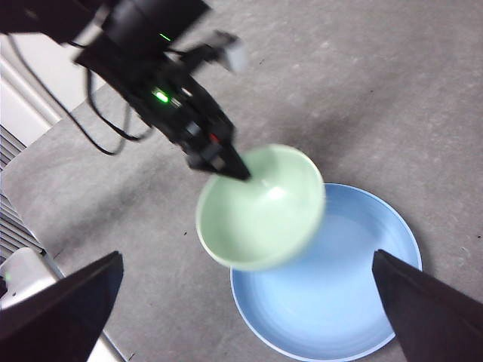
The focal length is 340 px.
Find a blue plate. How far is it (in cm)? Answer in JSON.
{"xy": [314, 308], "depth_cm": 35.6}
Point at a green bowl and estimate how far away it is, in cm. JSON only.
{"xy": [255, 222], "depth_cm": 37.9}
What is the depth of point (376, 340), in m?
0.314
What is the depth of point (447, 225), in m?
0.367
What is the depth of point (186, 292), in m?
0.414
